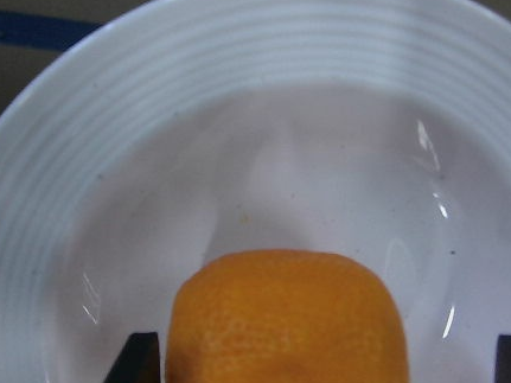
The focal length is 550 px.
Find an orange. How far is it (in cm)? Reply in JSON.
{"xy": [286, 349], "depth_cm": 15.4}
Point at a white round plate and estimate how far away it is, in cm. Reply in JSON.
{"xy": [357, 114], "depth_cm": 18.3}
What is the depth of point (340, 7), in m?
0.163
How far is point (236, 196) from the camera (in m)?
0.198
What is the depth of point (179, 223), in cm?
19.6
